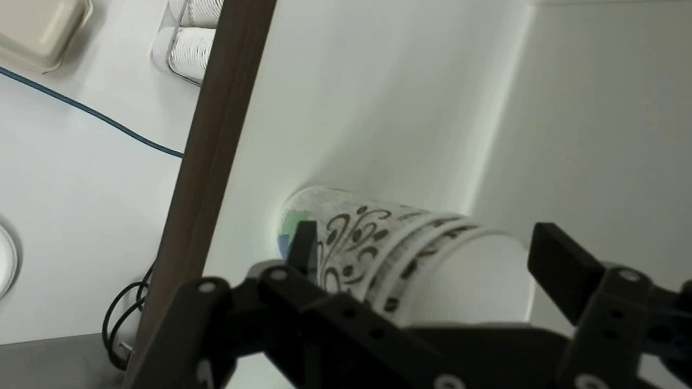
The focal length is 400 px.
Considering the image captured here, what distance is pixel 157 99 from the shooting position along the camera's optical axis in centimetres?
82.7

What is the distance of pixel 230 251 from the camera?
9.40 inches

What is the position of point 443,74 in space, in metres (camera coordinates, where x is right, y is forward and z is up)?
(0.079, 0.332, 0.102)

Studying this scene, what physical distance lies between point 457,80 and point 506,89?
6.8cm

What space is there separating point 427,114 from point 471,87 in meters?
0.06

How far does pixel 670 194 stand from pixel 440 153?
174 mm

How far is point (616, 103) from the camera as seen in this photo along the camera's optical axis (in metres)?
0.33

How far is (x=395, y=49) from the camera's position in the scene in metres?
0.29

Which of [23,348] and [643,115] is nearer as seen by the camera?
[643,115]

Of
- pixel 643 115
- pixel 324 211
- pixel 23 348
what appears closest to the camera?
pixel 324 211

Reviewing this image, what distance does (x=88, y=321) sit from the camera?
33.00 inches

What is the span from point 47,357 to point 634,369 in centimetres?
95.0

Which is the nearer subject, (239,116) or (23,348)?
(239,116)

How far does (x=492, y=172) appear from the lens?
1.254ft

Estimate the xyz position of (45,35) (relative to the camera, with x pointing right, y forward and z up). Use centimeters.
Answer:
(-46.2, 60.3, 24.4)

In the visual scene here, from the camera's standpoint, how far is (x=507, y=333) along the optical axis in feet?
0.31

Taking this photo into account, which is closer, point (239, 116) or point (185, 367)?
point (185, 367)

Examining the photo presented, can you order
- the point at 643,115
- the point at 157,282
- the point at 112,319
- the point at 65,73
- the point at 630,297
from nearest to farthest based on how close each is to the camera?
the point at 630,297 < the point at 157,282 < the point at 643,115 < the point at 65,73 < the point at 112,319

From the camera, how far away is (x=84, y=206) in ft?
2.54

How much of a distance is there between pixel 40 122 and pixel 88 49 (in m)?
0.15

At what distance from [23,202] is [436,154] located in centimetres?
73.9

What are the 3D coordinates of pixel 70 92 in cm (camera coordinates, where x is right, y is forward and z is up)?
(-49.9, 71.1, 18.5)

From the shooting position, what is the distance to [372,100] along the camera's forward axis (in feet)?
0.94
